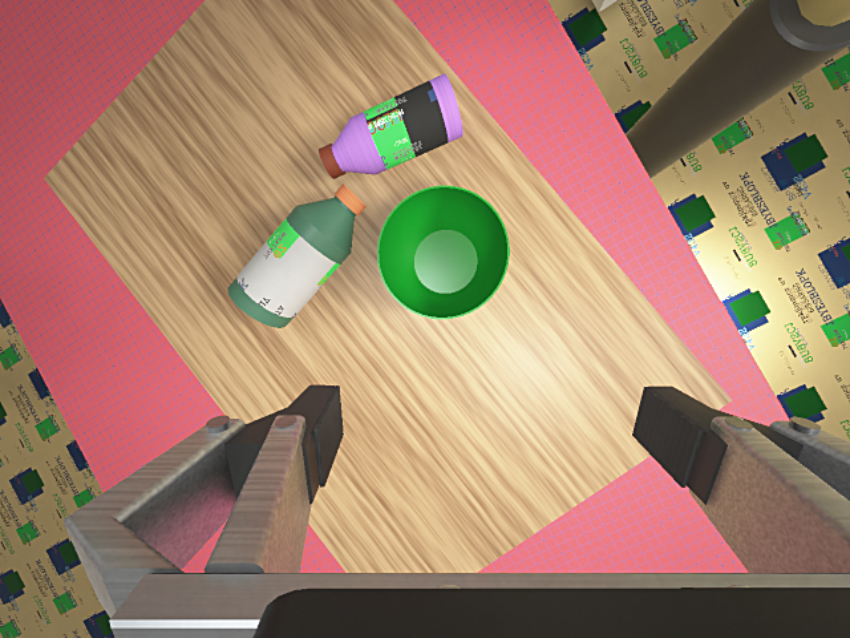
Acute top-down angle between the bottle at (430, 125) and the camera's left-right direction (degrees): 20°
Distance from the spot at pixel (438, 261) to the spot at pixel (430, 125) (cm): 12 cm
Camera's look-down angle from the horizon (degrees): 83°
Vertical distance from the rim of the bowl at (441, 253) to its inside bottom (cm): 6 cm
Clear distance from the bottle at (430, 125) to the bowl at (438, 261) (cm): 5 cm
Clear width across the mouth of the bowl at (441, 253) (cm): 11 cm
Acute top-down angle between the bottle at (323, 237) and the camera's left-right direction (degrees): 46°
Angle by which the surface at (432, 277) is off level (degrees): 0°
